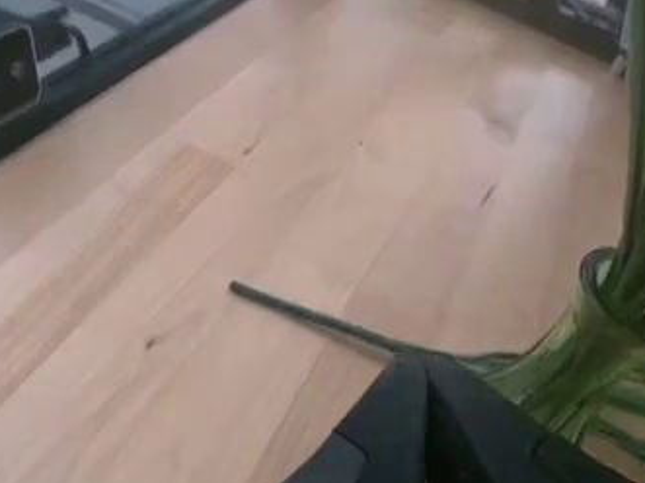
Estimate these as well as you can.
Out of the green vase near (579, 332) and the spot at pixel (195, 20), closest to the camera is the green vase near (579, 332).
